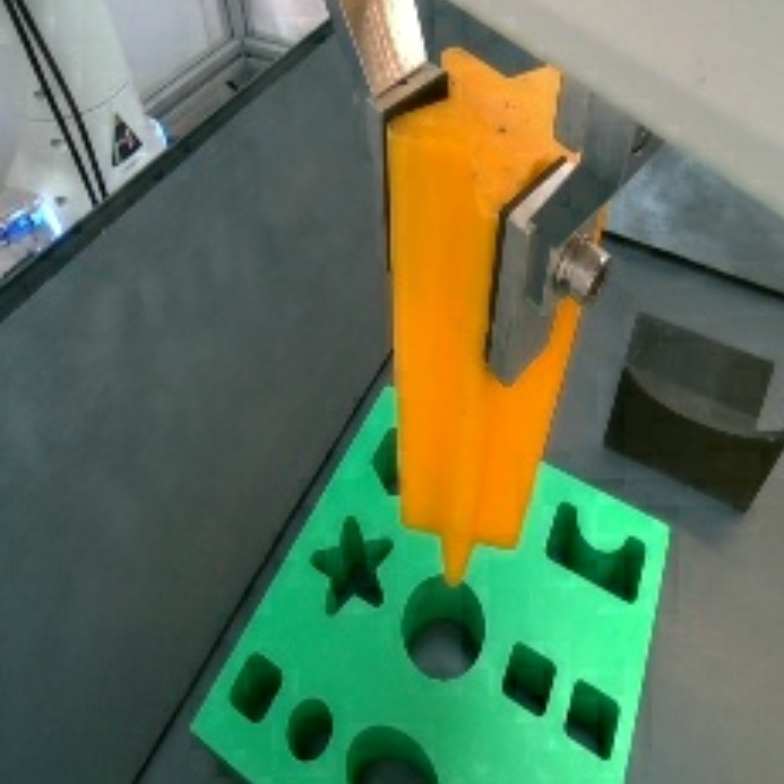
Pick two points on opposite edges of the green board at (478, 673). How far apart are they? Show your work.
True size ≈ 22.8 cm
Opposite edges: (279, 574), (629, 748)
Size in the image = √((629 - 279)² + (748 - 574)²) = 391 px
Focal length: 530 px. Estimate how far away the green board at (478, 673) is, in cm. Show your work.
Depth = focal length · true size / size in the image = 530 · 22.8 / 391 = 30.9 cm
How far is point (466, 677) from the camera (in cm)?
31.9
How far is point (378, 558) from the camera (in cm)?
37.5
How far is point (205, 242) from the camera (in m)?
0.413
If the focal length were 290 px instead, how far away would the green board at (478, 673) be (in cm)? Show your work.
Depth = focal length · true size / size in the image = 290 · 22.8 / 391 = 16.9 cm
